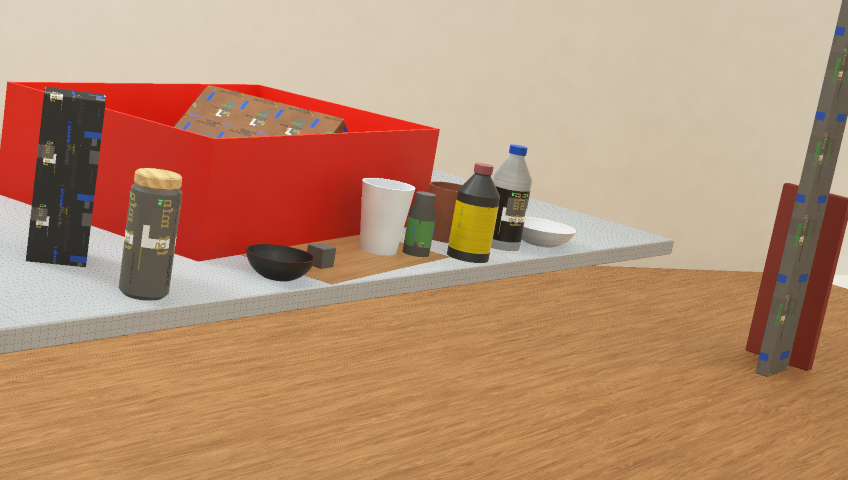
**How far apart are the bowl @ (279, 261) and the bottle @ (511, 199) in real space, point to point? Tell me briefly.**
Roughly 1.9 feet.

**Report the depth value at pixel (426, 12). Tell me briefly.**
16.2 feet, roughly.

**Could you estimate how far the block @ (322, 255) is from the camera? Tell me briefly.**
Looks like 6.1 feet.

**For this image, determine the depth of the bottle @ (511, 199). Tell me briefly.**
7.2 feet from the camera.

**Is the camera more than 8 feet away from pixel (459, 406)? (yes/no)**
yes

